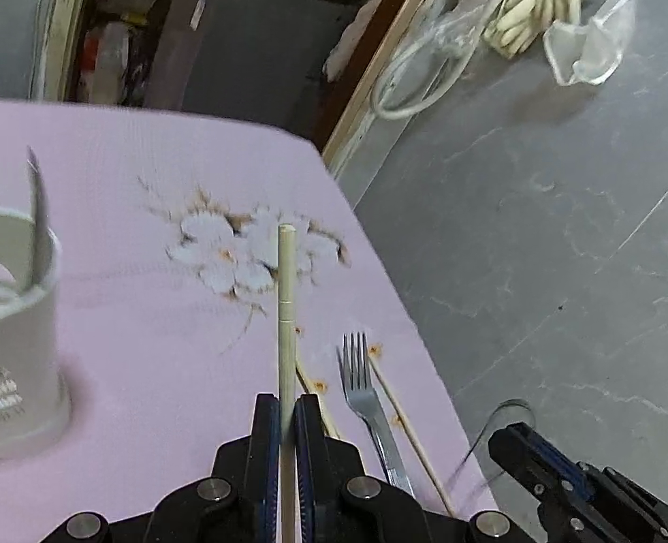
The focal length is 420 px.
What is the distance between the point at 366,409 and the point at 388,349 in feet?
0.24

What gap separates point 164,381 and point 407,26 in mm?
919

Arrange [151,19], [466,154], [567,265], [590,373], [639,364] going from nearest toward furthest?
[639,364]
[590,373]
[567,265]
[466,154]
[151,19]

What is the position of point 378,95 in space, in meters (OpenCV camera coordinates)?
(0.114, -0.417, 0.935)

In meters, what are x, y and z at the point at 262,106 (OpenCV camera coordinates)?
(-0.219, -0.535, 1.270)

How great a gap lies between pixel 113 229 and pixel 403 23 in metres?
0.83

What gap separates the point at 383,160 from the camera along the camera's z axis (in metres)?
1.10

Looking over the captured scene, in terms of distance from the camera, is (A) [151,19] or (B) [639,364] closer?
(B) [639,364]

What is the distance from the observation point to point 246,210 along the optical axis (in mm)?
416

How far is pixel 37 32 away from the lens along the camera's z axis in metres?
0.52

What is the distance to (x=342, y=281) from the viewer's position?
1.328ft

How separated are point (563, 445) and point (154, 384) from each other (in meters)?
0.72

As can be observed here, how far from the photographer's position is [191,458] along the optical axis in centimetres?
22.1

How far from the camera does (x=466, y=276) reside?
2.869 feet

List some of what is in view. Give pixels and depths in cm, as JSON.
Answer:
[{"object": "printed flower", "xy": [244, 253], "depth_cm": 37.2}, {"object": "pale chopstick", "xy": [287, 315], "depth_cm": 13.7}, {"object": "pink tablecloth", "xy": [128, 301], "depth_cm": 27.6}, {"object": "fork", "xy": [364, 381], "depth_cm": 32.2}]

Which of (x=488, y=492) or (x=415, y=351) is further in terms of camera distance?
(x=415, y=351)

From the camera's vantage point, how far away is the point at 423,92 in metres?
0.94

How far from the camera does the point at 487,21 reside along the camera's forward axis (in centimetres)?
69.6
